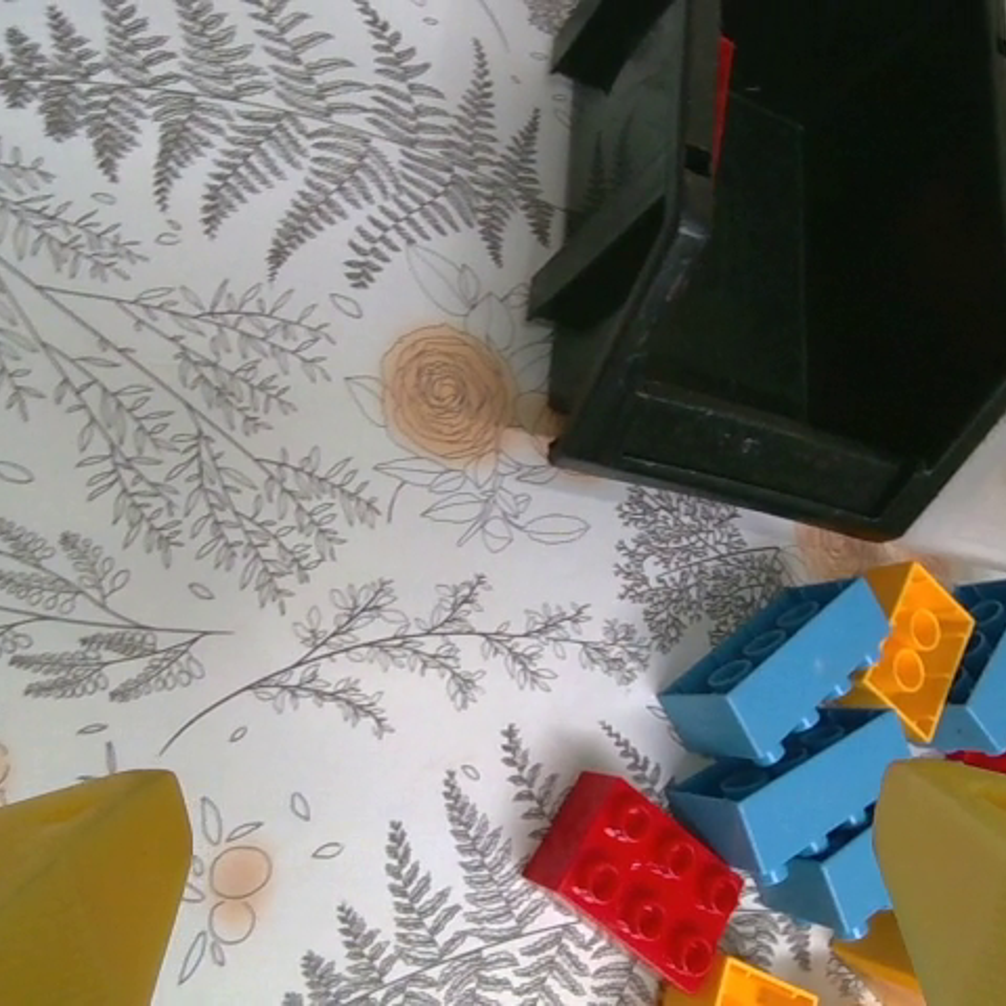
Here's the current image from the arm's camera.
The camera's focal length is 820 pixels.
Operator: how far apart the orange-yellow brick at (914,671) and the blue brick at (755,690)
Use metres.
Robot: Somewhere around 0.073 m.
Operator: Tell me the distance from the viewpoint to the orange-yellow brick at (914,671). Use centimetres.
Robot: Approximately 25.2 cm.
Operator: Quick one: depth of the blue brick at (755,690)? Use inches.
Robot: It's 8.4 in away.
